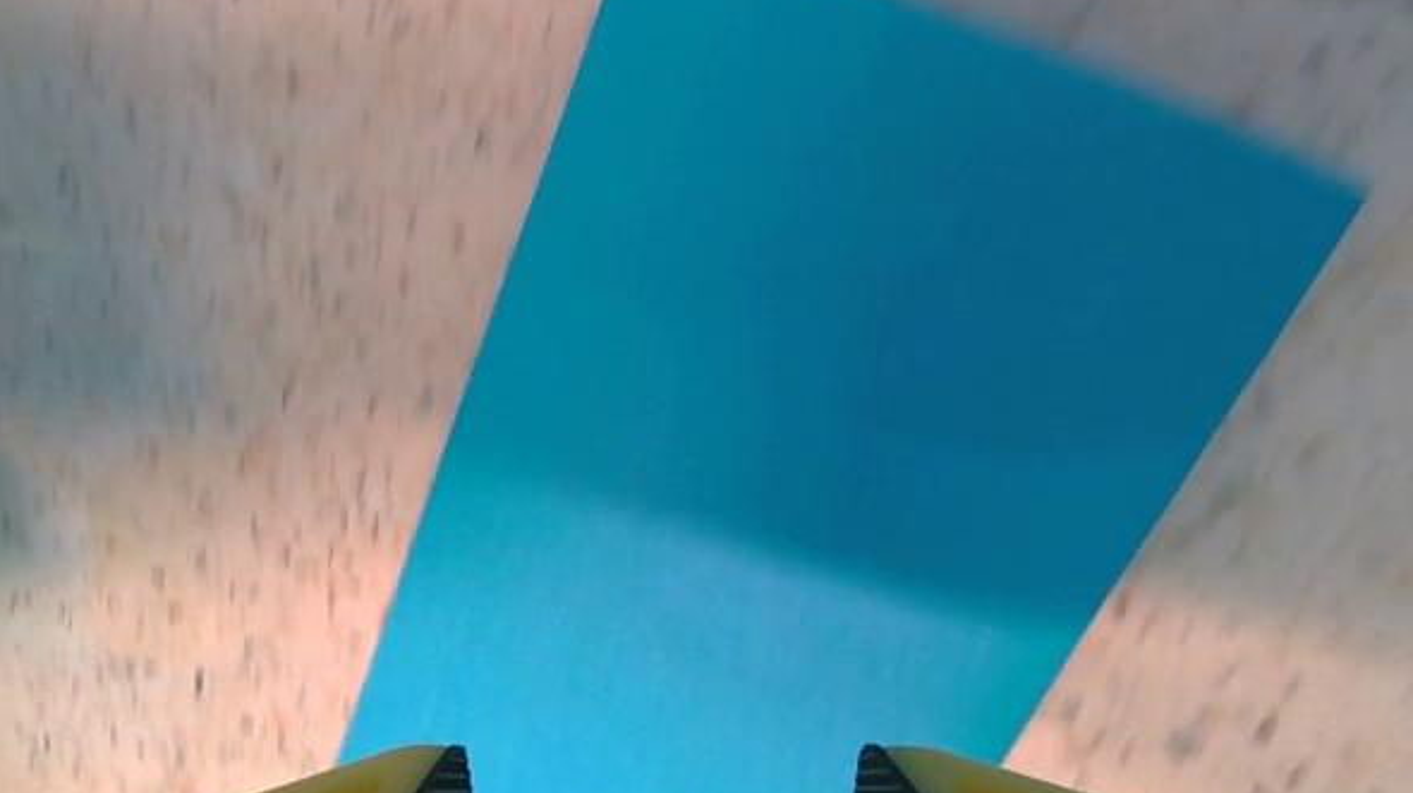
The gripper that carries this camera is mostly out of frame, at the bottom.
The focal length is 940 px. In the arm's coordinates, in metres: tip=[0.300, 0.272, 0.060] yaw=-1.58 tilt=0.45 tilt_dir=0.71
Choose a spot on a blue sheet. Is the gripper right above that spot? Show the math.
Blue sheet: at (889, 307)
Going straight down, the gripper lands at: (766, 628)
Error right in the picture ≈ 0.018 m
Error up in the picture ≈ 0.048 m
Picture right, in the arm's axes = (cos(yaw), sin(yaw)) = (cos(-1.58), sin(-1.58)) = (-0.009, -1.000)
Picture up, in the arm's axes = (-sin(yaw), cos(yaw)) = (1.000, -0.009)
Move = error right × picture right + error up × picture up = 0.018 × (-0.009, -1.000) + 0.048 × (1.000, -0.009) = (0.048, -0.018) m
New position = tip + move = (0.300, 0.272) + (0.048, -0.018) = (0.348, 0.254) m
Length of the move = √(0.048² + (-0.018)²) = 0.051 m
Lined up (within 0.02 m)? 0.051 ≥ 0.02, so no
